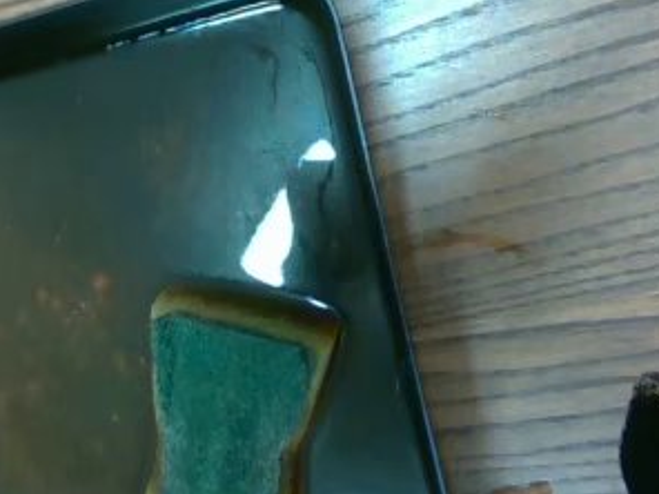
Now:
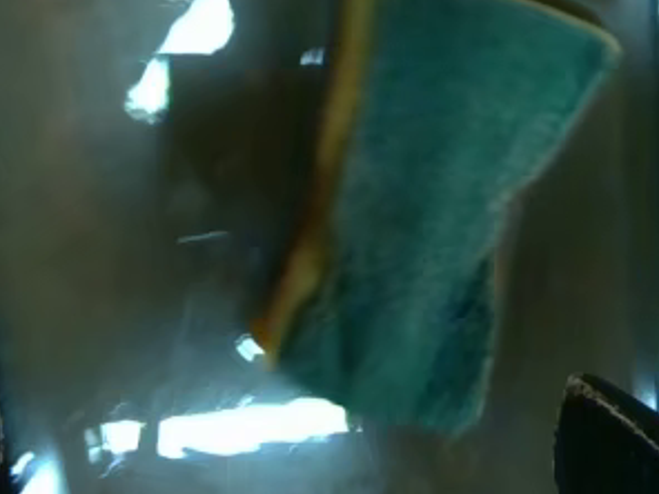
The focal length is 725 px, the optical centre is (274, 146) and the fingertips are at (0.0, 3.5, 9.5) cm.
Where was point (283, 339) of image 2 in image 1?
out of view
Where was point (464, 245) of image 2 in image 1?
out of view
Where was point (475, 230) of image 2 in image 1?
[244, 484]
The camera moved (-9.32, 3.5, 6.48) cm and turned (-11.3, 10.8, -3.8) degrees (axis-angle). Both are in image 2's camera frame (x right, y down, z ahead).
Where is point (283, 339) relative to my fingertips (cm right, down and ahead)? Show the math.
In image 1: out of view, so can't triangulate
Depth by eye ≈ 16.8 cm
Right of the camera = (x − centre x) × depth / focal length = (283 − 274) × 16.8 / 725 = 0.2 cm
Down from the camera = (y − centre y) × depth / focal length = (339 − 146) × 16.8 / 725 = 4.5 cm
From the fingertips = (right, down, depth) − fingertips = (0.2, 4.5, 16.8) − (0.0, 3.5, 9.5) = (0.2, 1.0, 7.3) cm
Is that point where the fingertips would close? no
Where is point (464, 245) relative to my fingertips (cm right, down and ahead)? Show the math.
In image 1: out of view, so can't triangulate
Depth by eye ≈ 15.3 cm
Right of the camera = (x − centre x) × depth / focal length = (464 − 274) × 15.3 / 725 = 4.0 cm
Down from the camera = (y − centre y) × depth / focal length = (245 − 146) × 15.3 / 725 = 2.1 cm
From the fingertips = (right, down, depth) − fingertips = (4.0, 2.1, 15.3) − (0.0, 3.5, 9.5) = (4.0, -1.4, 5.8) cm
Is that point where the fingertips would close? no
